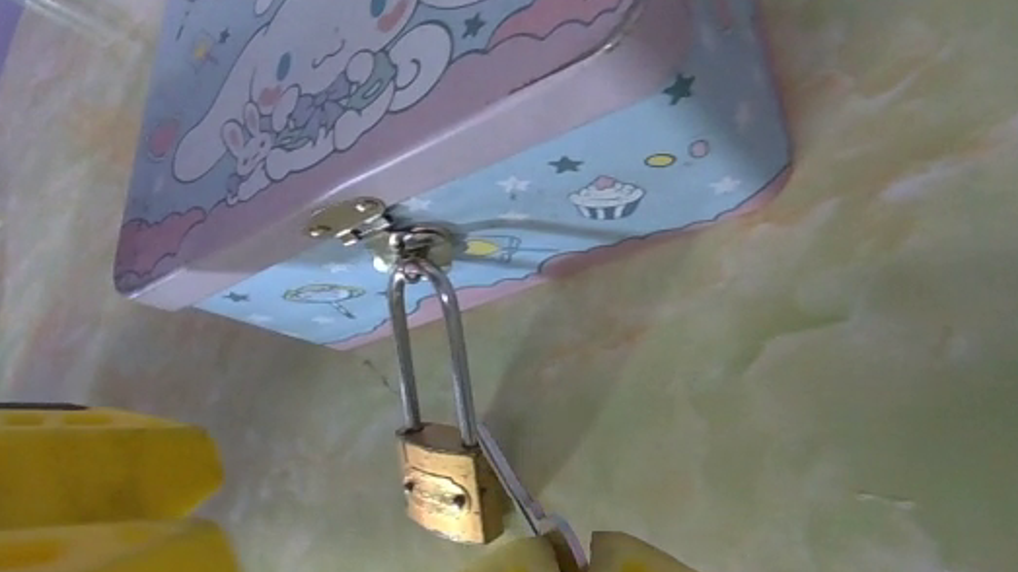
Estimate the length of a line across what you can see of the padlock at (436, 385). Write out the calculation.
Real size ≈ 7.4 cm
Endpoints: (415, 255), (462, 541)
Size in pixels = √((462 - 415)² + (541 - 255)²) = 290 px
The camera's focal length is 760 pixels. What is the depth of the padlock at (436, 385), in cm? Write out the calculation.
Depth = focal length · real size / size in pixels = 760 · 7.4 / 290 = 19.4 cm
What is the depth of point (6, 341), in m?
0.457
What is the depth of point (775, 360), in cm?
17.0
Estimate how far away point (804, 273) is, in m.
0.172
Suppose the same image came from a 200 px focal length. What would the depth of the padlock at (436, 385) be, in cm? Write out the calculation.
Depth = focal length · real size / size in pixels = 200 · 7.4 / 290 = 5.1 cm
